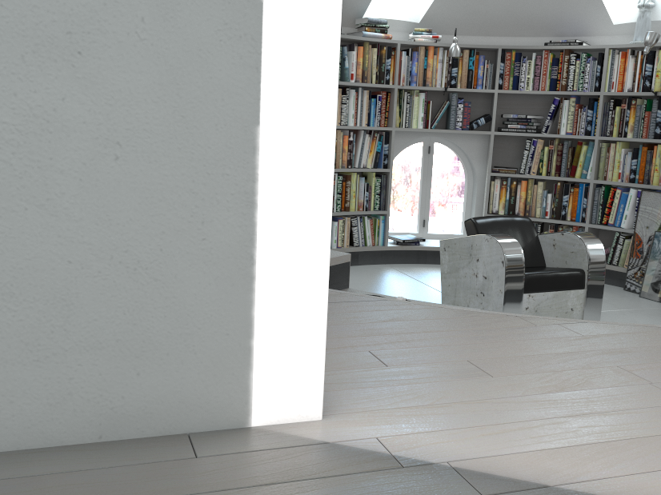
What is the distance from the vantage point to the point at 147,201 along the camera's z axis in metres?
1.34

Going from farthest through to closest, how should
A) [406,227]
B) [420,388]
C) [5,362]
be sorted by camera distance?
[406,227] → [420,388] → [5,362]

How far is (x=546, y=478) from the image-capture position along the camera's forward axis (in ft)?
4.44

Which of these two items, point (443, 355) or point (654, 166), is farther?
point (654, 166)

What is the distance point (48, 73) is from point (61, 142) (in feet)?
0.40

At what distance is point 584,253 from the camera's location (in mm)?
4681

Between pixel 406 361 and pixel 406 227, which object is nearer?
pixel 406 361

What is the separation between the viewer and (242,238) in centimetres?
142

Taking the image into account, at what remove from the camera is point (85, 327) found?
4.42 ft

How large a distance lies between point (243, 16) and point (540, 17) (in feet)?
18.9

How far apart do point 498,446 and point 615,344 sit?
927 millimetres

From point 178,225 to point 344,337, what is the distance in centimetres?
91

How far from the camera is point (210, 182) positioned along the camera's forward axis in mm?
1376

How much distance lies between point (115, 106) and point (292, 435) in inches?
29.3

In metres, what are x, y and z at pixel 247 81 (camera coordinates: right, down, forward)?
(-0.16, -0.32, 1.37)

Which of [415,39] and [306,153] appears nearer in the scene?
[306,153]

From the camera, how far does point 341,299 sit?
8.53ft

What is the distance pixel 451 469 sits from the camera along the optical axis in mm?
1369

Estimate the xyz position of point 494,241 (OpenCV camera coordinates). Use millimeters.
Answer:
(1022, -40, 4450)

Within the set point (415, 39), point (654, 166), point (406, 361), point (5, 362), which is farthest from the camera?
point (415, 39)

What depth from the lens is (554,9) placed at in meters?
6.33

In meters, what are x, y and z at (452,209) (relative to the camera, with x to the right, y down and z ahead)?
(5.81, -1.79, 34.02)

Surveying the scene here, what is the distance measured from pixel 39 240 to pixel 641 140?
18.8 feet
